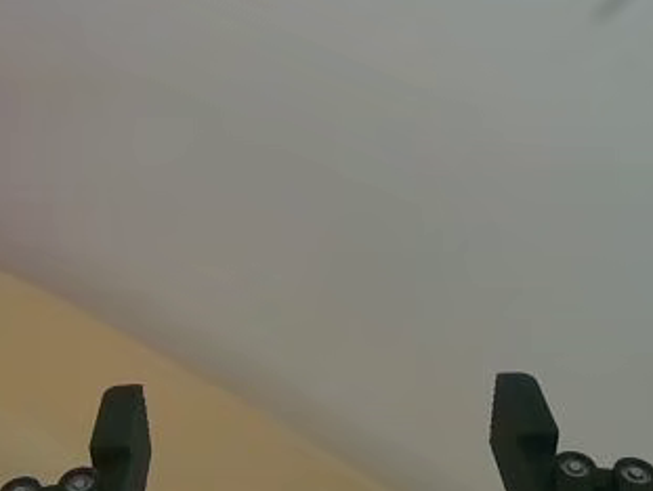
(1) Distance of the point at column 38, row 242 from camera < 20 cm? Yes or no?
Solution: no
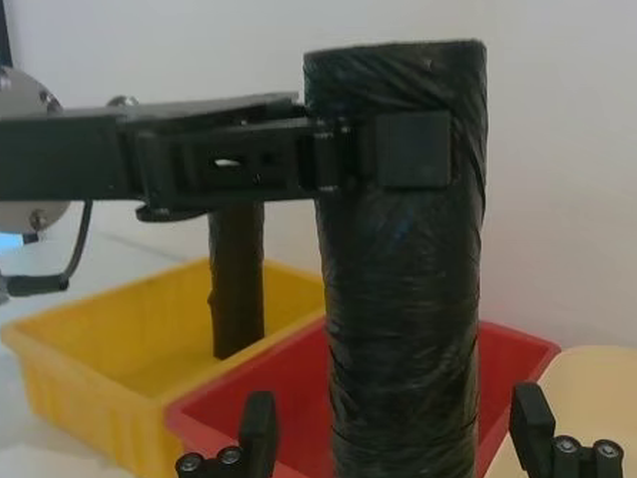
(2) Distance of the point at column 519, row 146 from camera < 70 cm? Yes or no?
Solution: yes
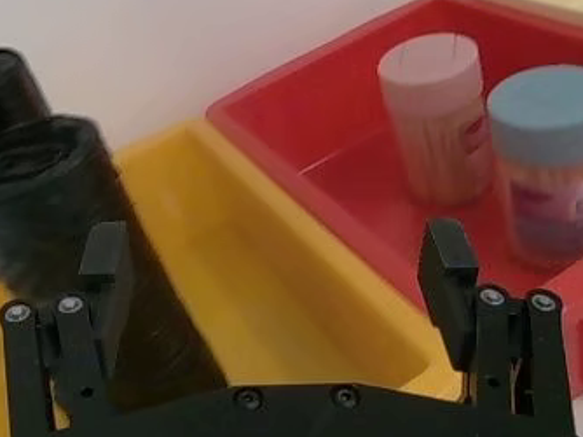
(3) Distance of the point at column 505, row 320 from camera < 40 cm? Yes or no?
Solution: yes
